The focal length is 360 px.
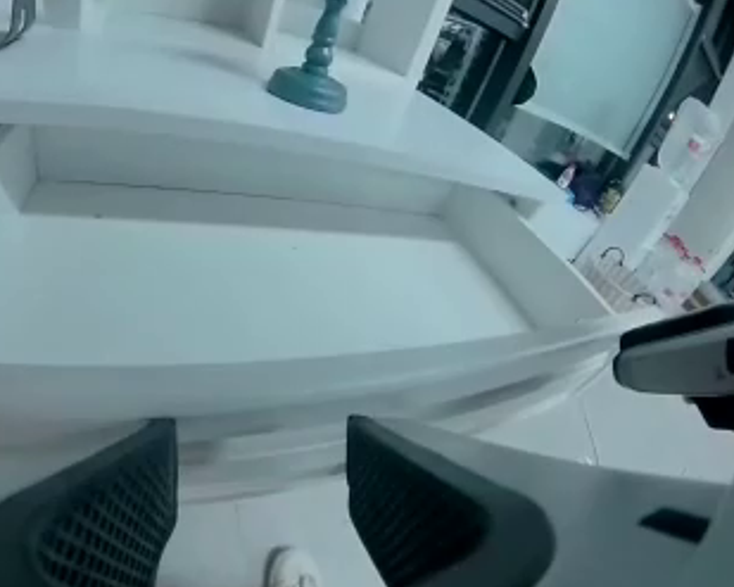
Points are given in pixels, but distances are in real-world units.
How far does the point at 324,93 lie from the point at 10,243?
262 mm

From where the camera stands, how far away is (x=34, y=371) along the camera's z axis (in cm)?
7.8

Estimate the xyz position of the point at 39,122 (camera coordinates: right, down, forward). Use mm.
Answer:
(-180, -95, 133)

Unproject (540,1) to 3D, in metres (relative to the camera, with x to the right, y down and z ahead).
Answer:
(0.778, -1.110, 1.189)

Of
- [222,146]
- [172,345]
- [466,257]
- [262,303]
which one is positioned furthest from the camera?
[466,257]

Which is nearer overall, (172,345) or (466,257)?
(172,345)

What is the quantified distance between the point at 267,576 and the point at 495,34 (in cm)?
189.7

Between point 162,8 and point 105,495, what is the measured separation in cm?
76.5

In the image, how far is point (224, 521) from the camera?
64.0cm

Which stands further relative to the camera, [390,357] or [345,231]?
[345,231]

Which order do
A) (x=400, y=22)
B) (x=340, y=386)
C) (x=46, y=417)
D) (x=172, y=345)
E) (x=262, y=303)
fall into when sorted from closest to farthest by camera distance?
(x=46, y=417)
(x=340, y=386)
(x=172, y=345)
(x=262, y=303)
(x=400, y=22)

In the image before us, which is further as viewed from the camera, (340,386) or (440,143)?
(440,143)

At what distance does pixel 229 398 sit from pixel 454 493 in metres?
0.067

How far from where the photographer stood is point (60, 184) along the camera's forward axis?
0.249 meters

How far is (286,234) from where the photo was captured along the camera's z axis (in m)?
0.296

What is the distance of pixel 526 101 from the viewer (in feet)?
4.942

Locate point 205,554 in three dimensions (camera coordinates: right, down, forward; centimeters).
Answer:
(-27.2, 51.9, 58.3)

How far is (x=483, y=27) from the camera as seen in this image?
49.11 inches

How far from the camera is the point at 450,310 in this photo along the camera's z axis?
1.028 ft

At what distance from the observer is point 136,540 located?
6.8 cm

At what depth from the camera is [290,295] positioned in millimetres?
235

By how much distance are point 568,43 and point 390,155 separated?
74.13 inches

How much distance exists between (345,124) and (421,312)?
160 millimetres
